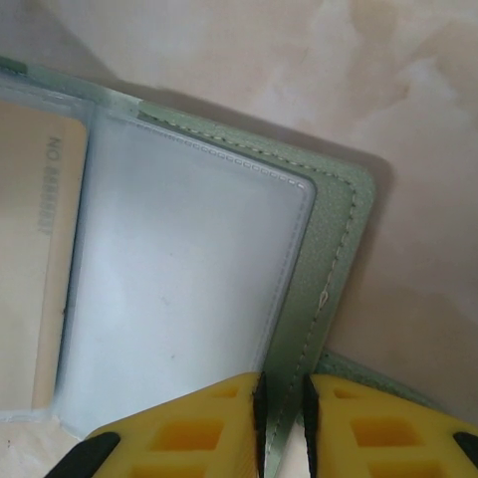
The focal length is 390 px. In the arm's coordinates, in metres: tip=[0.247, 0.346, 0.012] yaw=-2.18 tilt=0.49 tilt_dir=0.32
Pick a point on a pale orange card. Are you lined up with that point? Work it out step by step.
Pale orange card: pixel (16, 249)
Going straight down, the gripper lands at: (287, 391)
Error right in the image ≈ -0.064 m
Error up in the image ≈ 0.034 m
Image right, in the arm's axes = (cos(yaw), sin(yaw)) = (cos(-2.18), sin(-2.18)) = (-0.572, -0.820)
Image up, in the arm's axes = (-sin(yaw), cos(yaw)) = (0.820, -0.572)
Move = error right × image right + error up × image up = -0.064 × (-0.572, -0.820) + 0.034 × (0.820, -0.572) = (0.064, 0.033) m
Goal = tip + move = (0.247, 0.346) + (0.064, 0.033) = (0.311, 0.379) m
Length of the move = √(0.064² + 0.033²) = 0.072 m
Lined up (within 0.02 m)? 0.072 ≥ 0.02, so no
